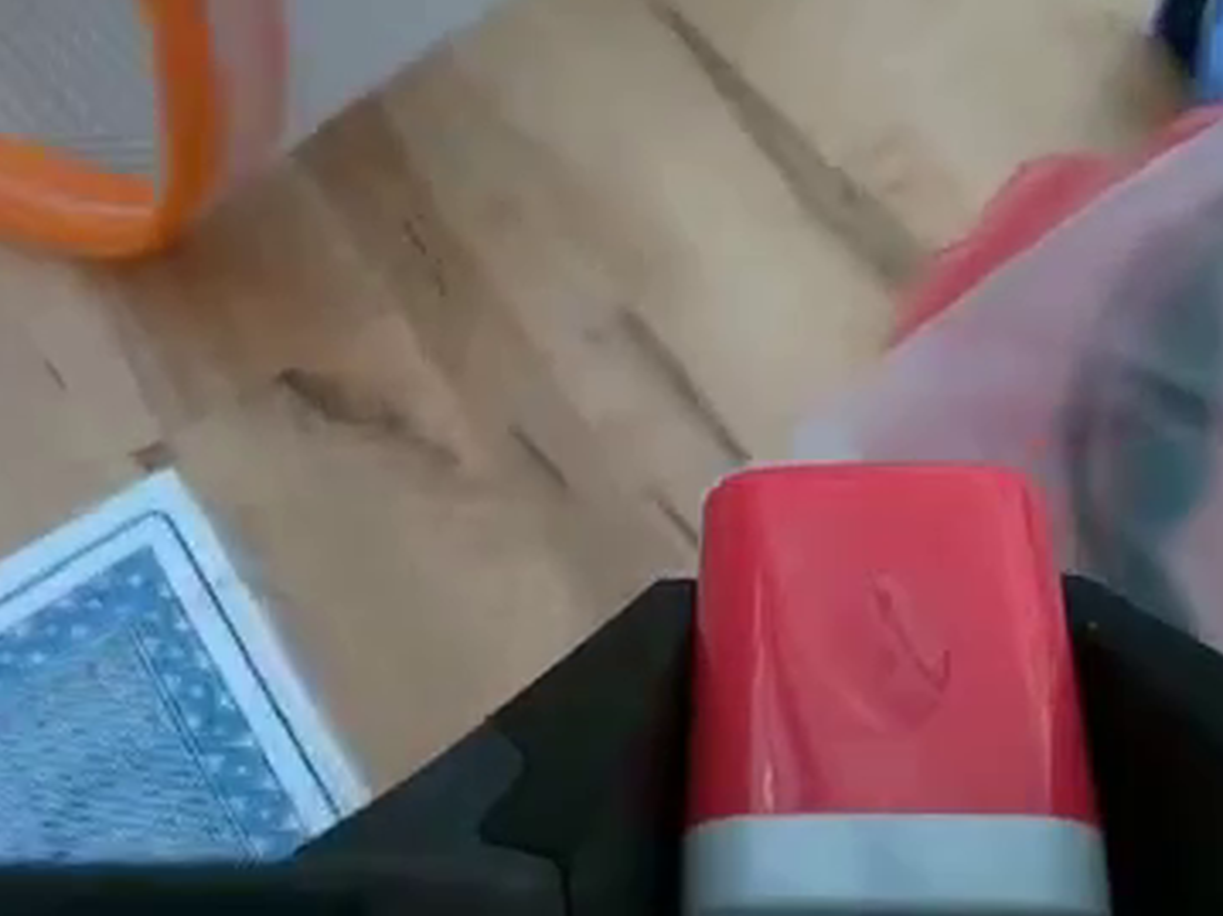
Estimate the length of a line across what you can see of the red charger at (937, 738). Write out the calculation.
True span ≈ 2.9 cm
Edge pixels: (693, 738), (1081, 738)
Span in pixels = 1081 - 693 = 388 px
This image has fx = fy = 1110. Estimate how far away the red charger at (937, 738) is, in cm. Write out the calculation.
Depth = focal length × true span / span in pixels = 1110 × 2.9 / 388 = 8.3 cm
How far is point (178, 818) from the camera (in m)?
0.127
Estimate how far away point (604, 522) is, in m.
0.161
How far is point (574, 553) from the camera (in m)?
0.160
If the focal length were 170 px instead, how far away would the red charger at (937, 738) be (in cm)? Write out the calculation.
Depth = focal length × true span / span in pixels = 170 × 2.9 / 388 = 1.3 cm
